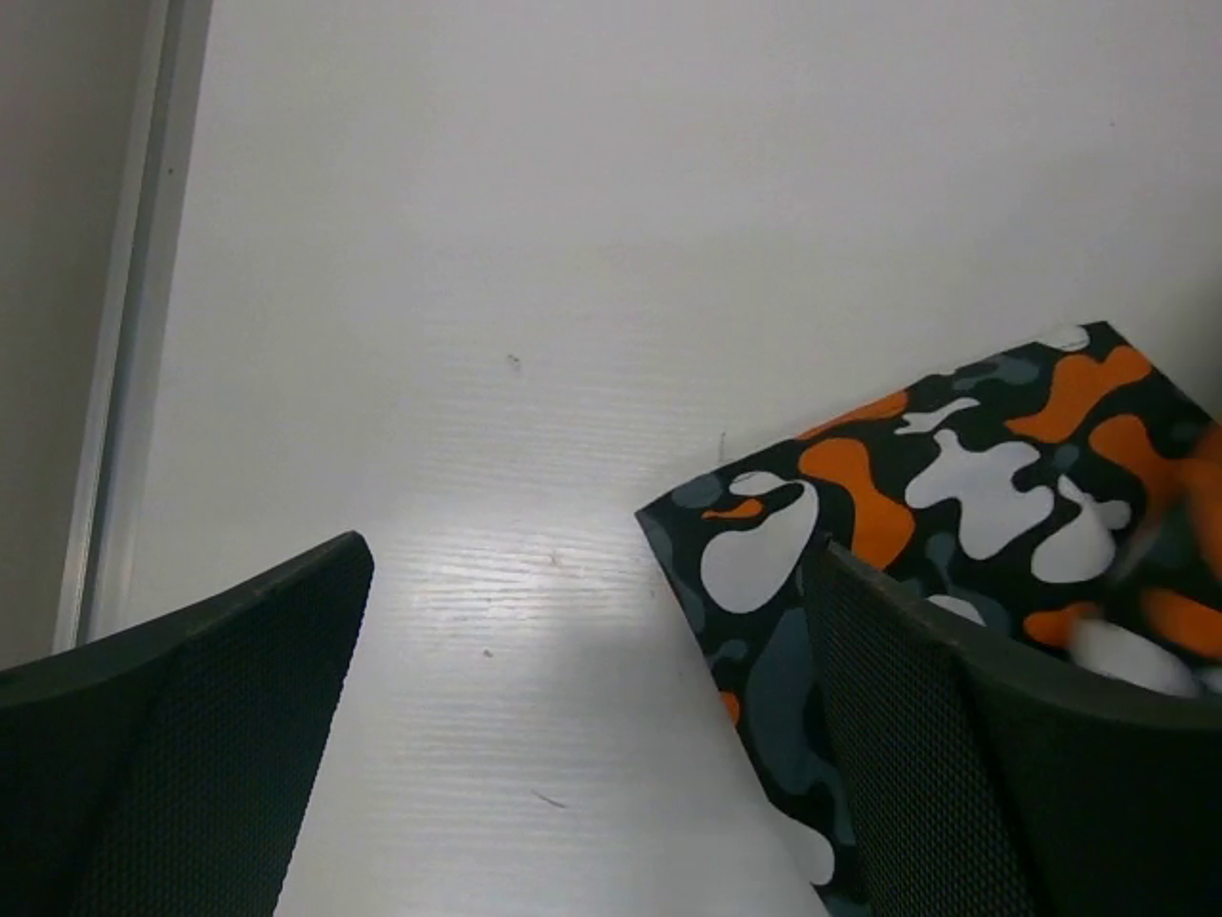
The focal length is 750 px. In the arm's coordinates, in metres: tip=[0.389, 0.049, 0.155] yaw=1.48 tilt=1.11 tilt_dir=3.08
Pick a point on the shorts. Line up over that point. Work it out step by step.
Shorts: pixel (917, 497)
Spot straight below the gripper: (621, 590)
Offset right in the image ≈ 0.106 m
Offset up in the image ≈ 0.031 m
Image right, in the arm's axes = (cos(yaw), sin(yaw)) = (cos(1.48), sin(1.48)) = (0.091, 0.996)
Image up, in the arm's axes = (-sin(yaw), cos(yaw)) = (-0.996, 0.091)
Move = offset right × image right + offset up × image up = 0.106 × (0.091, 0.996) + 0.031 × (-0.996, 0.091) = (-0.021, 0.108) m
Goal = tip + move = (0.389, 0.049) + (-0.021, 0.108) = (0.368, 0.157) m
Distance to move = √((-0.021)² + 0.108²) = 0.110 m
Lined up before the move (within 0.02 m)? 0.110 ≥ 0.02, so no
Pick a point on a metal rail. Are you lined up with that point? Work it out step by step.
Metal rail: pixel (125, 325)
Spot straight below the gripper: (621, 590)
Offset right in the image ≈ -0.224 m
Offset up in the image ≈ 0.117 m
Image right, in the arm's axes = (cos(yaw), sin(yaw)) = (cos(1.48), sin(1.48)) = (0.091, 0.996)
Image up, in the arm's axes = (-sin(yaw), cos(yaw)) = (-0.996, 0.091)
Move = offset right × image right + offset up × image up = -0.224 × (0.091, 0.996) + 0.117 × (-0.996, 0.091) = (-0.137, -0.212) m
Goal = tip + move = (0.389, 0.049) + (-0.137, -0.212) = (0.252, -0.163) m
Distance to move = √((-0.137)² + (-0.212)²) = 0.252 m
Lined up (within 0.02 m)? 0.252 ≥ 0.02, so no
